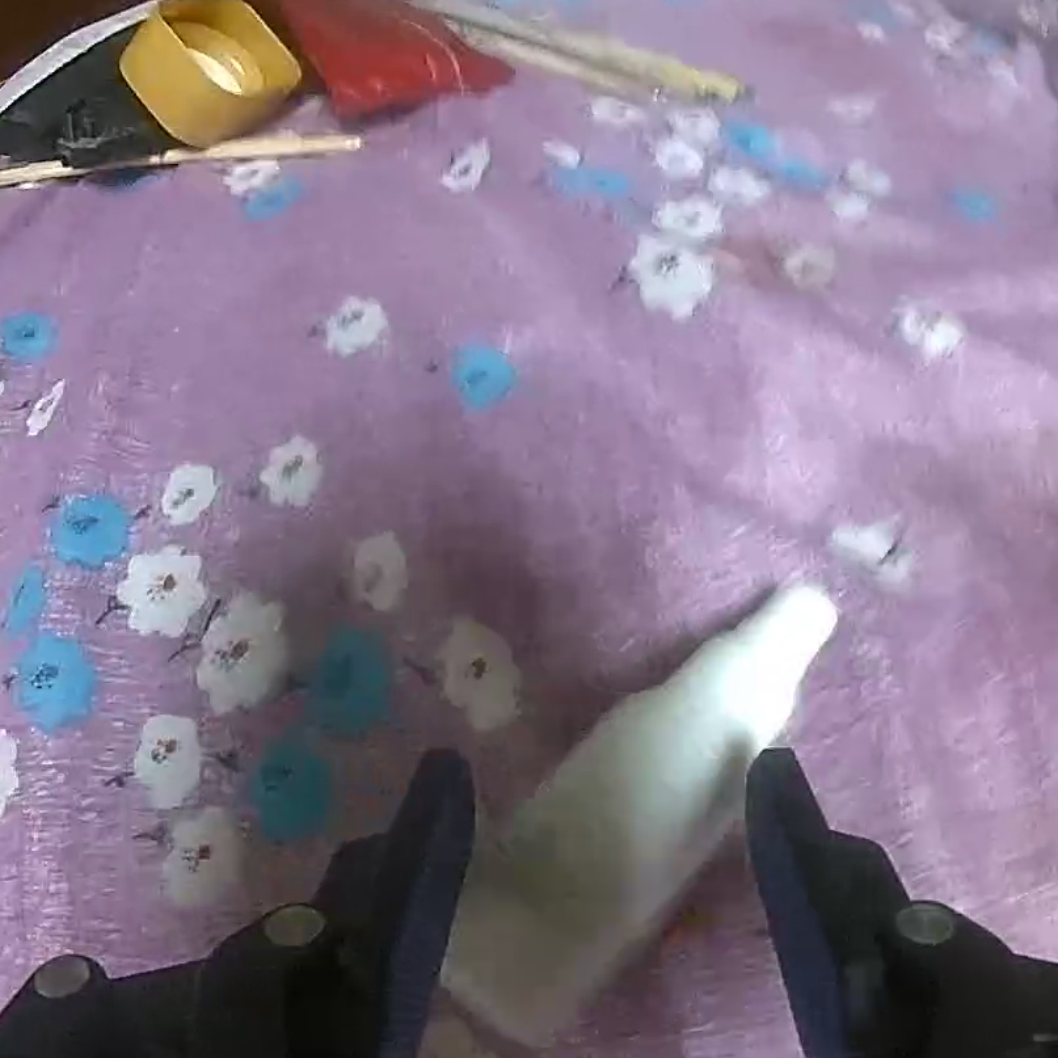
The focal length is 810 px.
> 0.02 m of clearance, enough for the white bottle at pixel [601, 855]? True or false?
False.
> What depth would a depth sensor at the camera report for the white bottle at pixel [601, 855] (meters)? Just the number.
0.14
